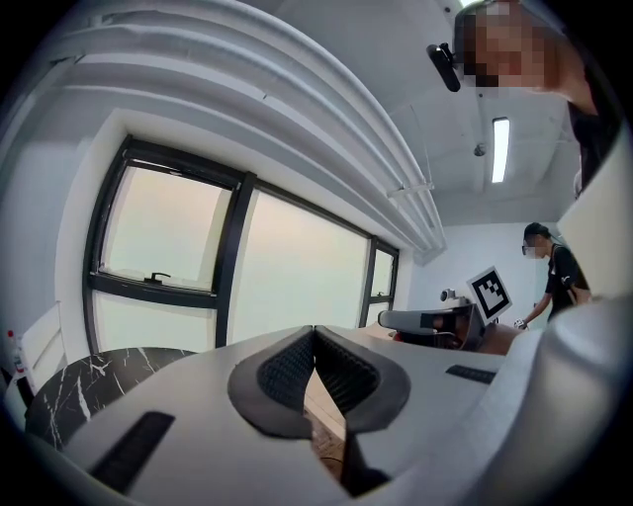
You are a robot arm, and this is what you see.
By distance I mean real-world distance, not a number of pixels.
How long would a straight line from the spot at pixel (250,242) to the spot at pixel (198,318) be? No need to be exact. -> approx 63 centimeters
Tell me the distance from the camera to the spot at pixel (438,204). No need to be exact. -> The depth is 274 centimeters.
Has the spot at pixel (254,298) got more than 45 centimeters of space between it and the camera? -> yep
does the spot at pixel (198,318) exceed 200 centimeters in distance from the camera -> nope
For this image, determine the depth of the spot at pixel (216,208). No need to be exact. -> Somewhere near 85 centimeters.
